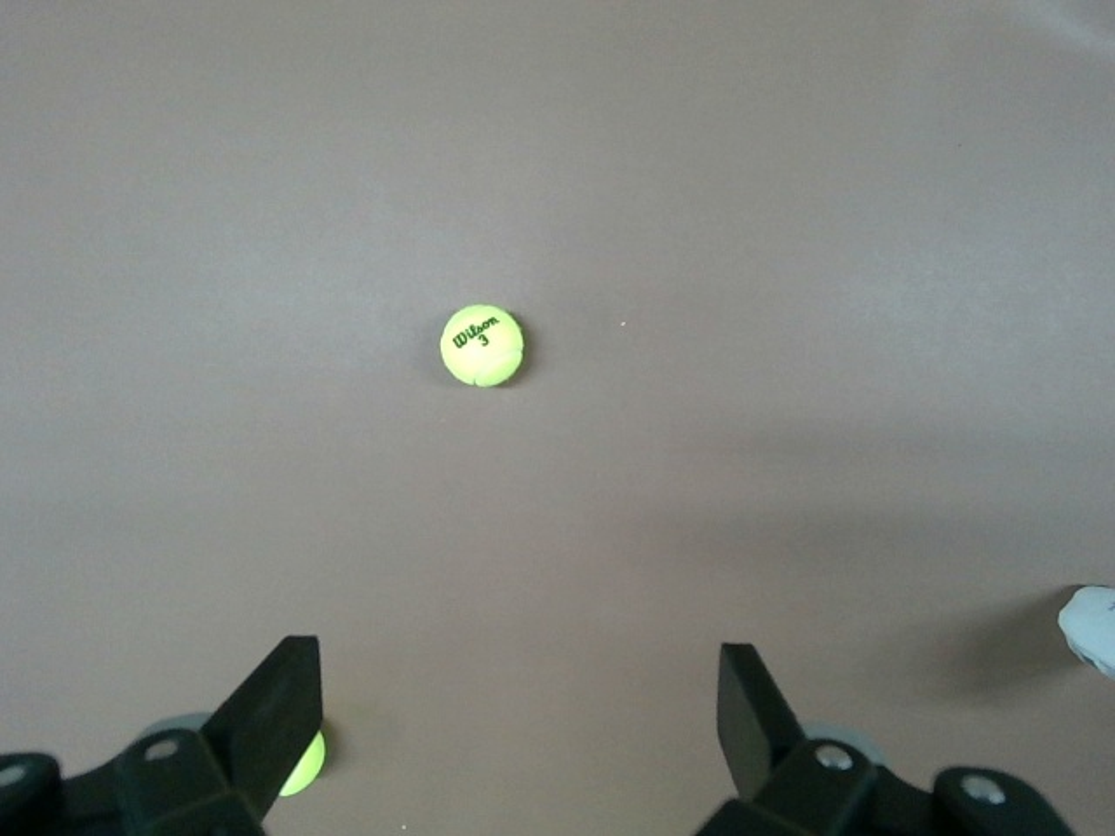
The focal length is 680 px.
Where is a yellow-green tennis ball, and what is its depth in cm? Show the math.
Position in the image: (481, 340)
Opposite edges: (441, 345), (523, 345)
Size in pixels = 523 − 441 = 82 px
True size ≈ 6.7 cm
Depth = focal length × true size ÷ size in pixels = 680 × 6.7 ÷ 82 = 55.6 cm
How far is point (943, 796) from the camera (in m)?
0.099
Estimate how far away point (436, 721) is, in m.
0.644
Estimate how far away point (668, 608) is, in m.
0.624
